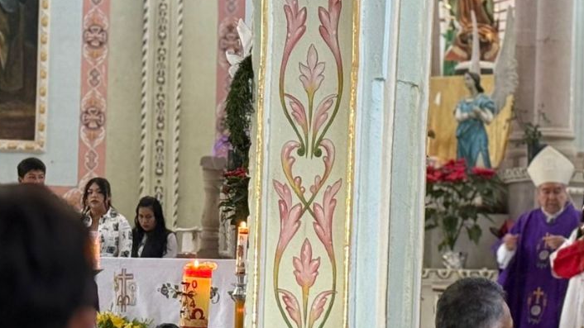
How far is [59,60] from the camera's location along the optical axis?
15.1 metres

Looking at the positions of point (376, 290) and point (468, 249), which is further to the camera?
point (468, 249)

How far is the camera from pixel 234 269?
27.3 feet

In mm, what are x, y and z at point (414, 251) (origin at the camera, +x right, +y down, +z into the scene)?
(415, 296, 5292)

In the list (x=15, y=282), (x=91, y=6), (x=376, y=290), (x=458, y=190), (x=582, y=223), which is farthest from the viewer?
(x=91, y=6)

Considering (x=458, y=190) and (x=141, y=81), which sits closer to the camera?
(x=458, y=190)

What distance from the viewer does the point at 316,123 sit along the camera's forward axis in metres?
5.18

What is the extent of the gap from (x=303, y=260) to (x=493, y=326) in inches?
59.8

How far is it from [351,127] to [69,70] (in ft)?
33.8

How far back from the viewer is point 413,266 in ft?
17.3

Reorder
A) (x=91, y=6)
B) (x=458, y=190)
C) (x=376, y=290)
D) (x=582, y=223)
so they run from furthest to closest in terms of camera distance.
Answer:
1. (x=91, y=6)
2. (x=458, y=190)
3. (x=582, y=223)
4. (x=376, y=290)

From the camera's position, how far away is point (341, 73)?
518 centimetres

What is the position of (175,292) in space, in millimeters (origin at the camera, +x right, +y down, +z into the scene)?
(-615, 679, 8285)

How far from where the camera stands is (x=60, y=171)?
1503cm

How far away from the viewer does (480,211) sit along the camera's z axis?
42.2 feet

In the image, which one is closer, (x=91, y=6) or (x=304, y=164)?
(x=304, y=164)

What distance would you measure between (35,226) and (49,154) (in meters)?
13.5

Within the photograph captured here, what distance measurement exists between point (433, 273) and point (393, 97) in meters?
7.28

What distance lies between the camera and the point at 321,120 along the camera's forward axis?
5181 millimetres

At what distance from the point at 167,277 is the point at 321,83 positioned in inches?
137

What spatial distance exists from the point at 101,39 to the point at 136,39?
0.35m

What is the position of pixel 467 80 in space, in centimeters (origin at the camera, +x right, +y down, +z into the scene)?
(152, -72, 1353)

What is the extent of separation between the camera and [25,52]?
49.0ft
